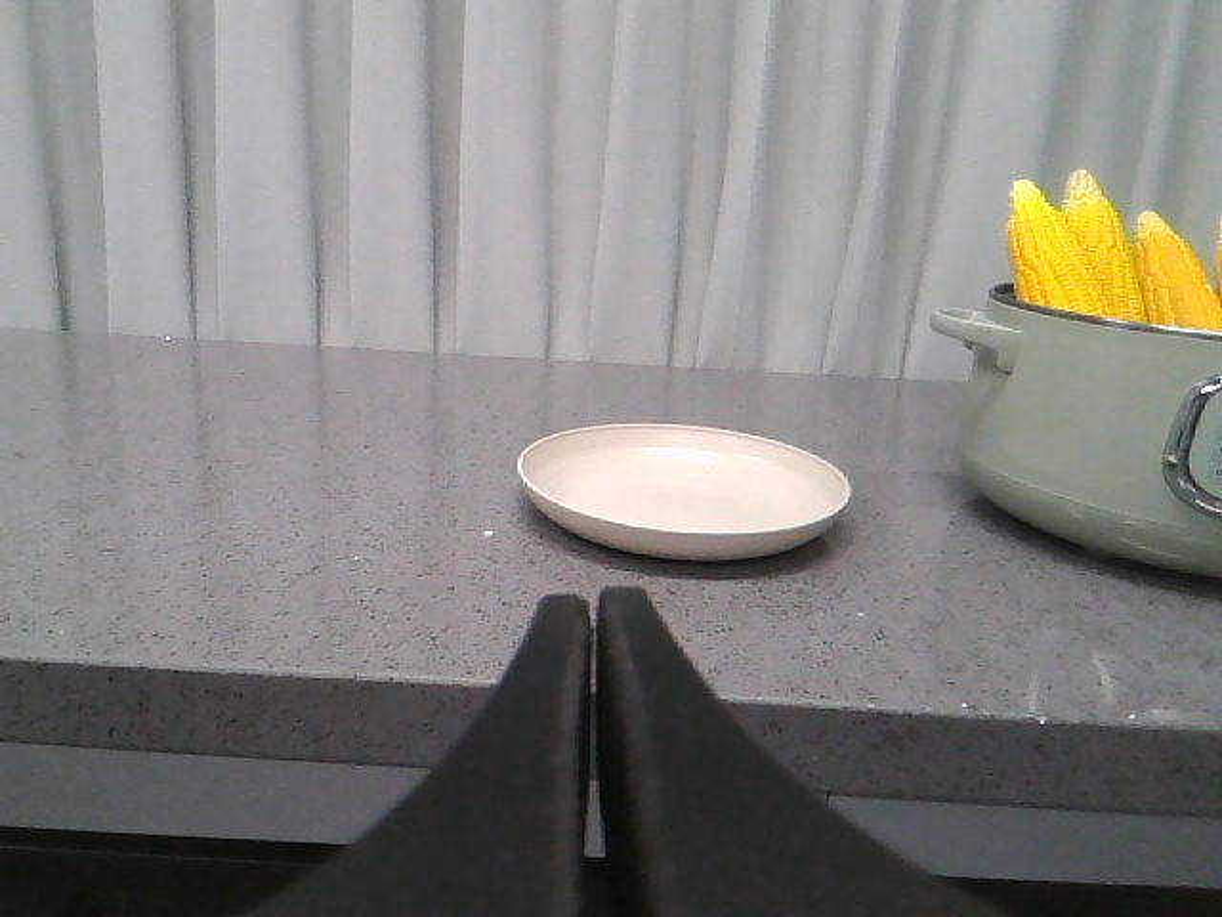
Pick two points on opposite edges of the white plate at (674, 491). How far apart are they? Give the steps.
True size ≈ 18.9 cm
Endpoints: (527, 491), (848, 491)
Size in the image = 848 − 527 = 321 px
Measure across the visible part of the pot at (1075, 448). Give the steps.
True size ≈ 12.1 cm
Endpoints: (1056, 534), (1105, 320)
Size in the image = √((1105 − 1056)² + (534 − 320)²) = 220 px
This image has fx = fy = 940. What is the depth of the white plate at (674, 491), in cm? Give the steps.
Depth = focal length × true size ÷ size in the image = 940 × 18.9 ÷ 321 = 55.3 cm
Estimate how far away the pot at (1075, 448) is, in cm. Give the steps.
Depth = focal length × true size ÷ size in the image = 940 × 12.1 ÷ 220 = 51.7 cm
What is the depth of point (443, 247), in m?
0.98
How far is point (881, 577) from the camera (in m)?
0.50
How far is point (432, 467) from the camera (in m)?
0.64
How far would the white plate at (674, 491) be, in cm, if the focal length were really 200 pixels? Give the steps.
Depth = focal length × true size ÷ size in the image = 200 × 18.9 ÷ 321 = 11.8 cm
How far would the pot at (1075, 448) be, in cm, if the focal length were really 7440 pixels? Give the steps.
Depth = focal length × true size ÷ size in the image = 7440 × 12.1 ÷ 220 = 409.2 cm
